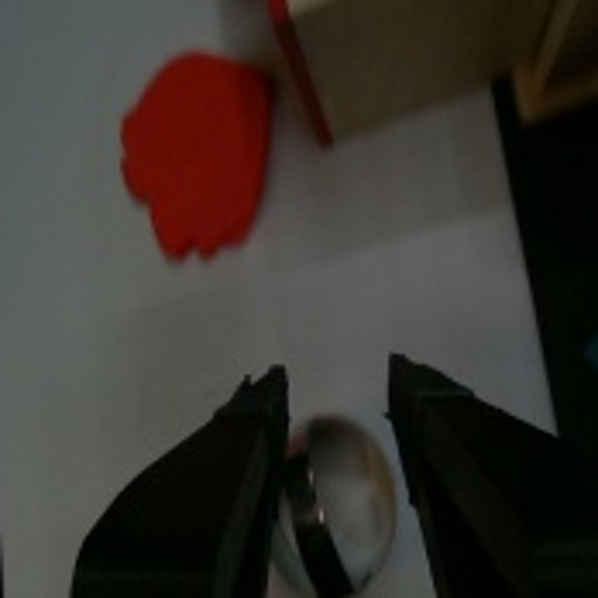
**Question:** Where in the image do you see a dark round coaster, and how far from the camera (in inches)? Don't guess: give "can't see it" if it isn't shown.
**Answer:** can't see it

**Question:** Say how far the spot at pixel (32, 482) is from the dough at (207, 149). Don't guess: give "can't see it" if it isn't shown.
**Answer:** about 6 in

